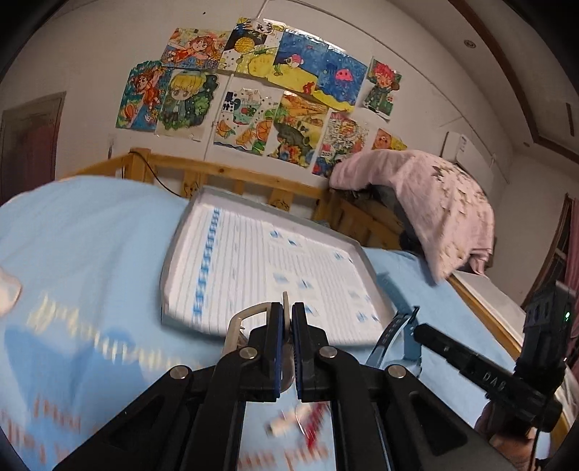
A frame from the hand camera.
<question>From this vantage point, how far off is the grey tray at [173, 250]? Tell me briefly.</question>
<answer>25.1 cm from the camera.</answer>
<question>From the camera, how far is the wooden rail at [231, 174]? Tell me briefly.</question>
<answer>Looks like 102.2 cm.</answer>
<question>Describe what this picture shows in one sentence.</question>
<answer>Black robot grippers reach over a blue patterned cloth with a shallow white tray on it, in a room with colourful cartoon pictures on the wall.</answer>
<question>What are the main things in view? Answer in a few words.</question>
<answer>White tray, blue patterned cloth, pink cloth, wooden rail, wall pictures, black robot grippers</answer>
<question>From the surface at [268, 399], how far is the pink quilt at [434, 195]? Tell me briefly.</question>
<answer>71.2 cm</answer>
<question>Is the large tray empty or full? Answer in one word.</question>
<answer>Empty</answer>
